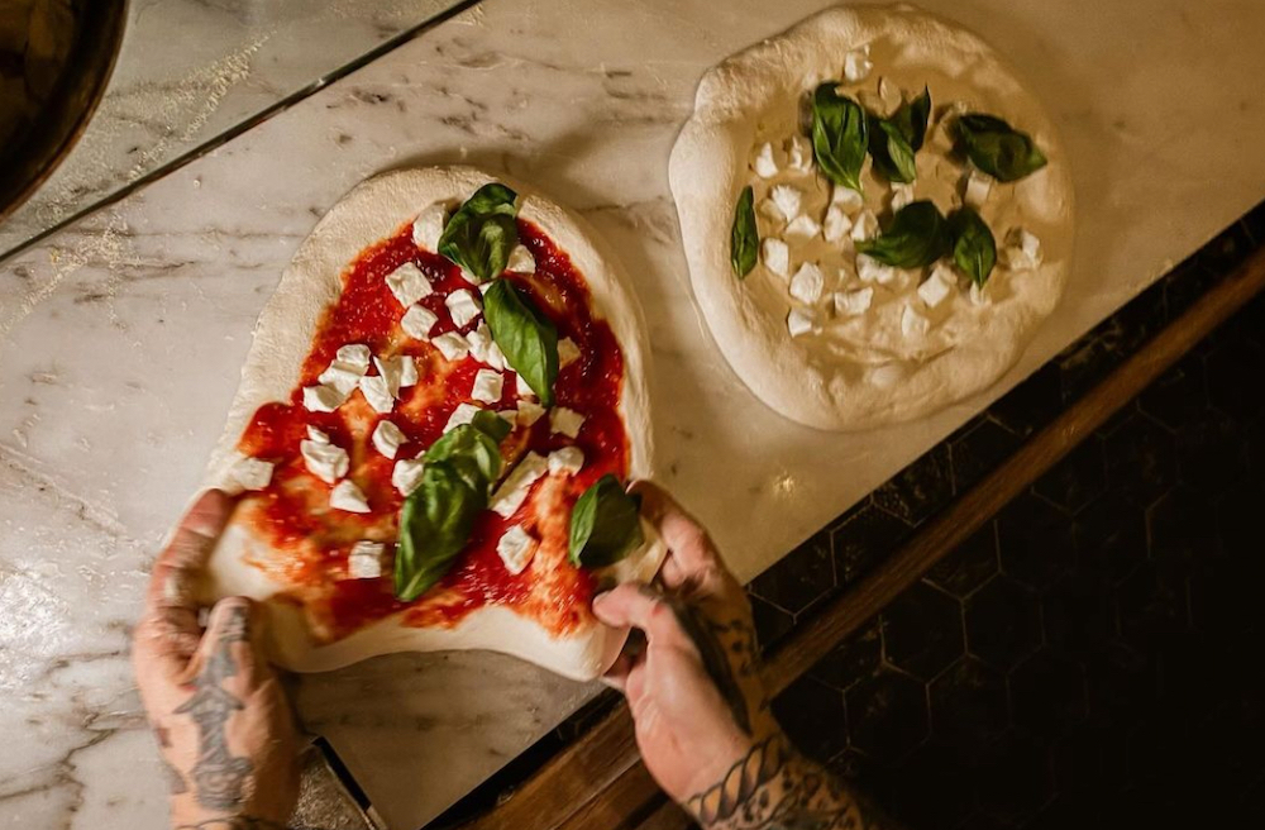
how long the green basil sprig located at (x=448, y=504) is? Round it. 12 centimeters.
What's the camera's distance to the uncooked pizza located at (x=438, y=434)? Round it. 78 centimeters.
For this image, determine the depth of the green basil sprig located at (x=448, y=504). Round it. 75 centimeters.
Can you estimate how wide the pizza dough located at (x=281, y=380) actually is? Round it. 28 centimeters.
